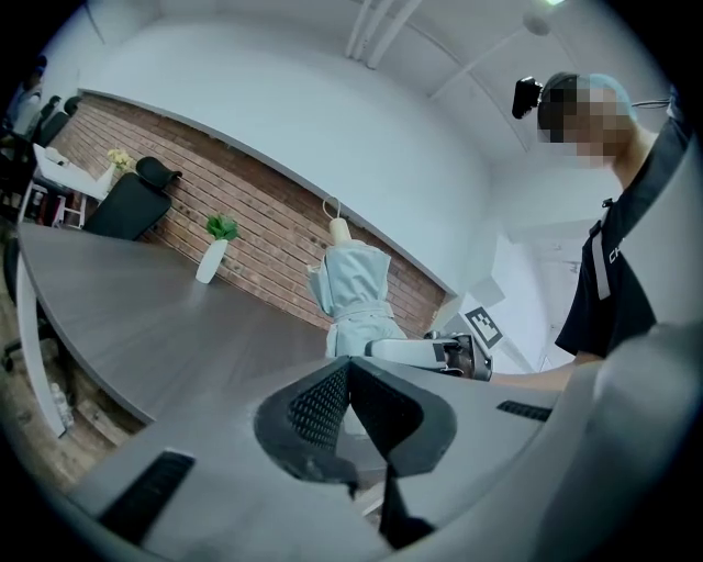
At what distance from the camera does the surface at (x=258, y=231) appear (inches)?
33 in from the camera.
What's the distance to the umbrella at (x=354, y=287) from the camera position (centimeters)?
18 cm.
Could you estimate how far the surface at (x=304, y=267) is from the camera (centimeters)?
Roughly 95 cm from the viewpoint.
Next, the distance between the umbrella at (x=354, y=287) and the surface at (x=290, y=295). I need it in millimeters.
Just about 830 mm.
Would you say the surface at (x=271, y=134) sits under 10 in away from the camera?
No
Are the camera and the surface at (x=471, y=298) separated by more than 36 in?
Yes
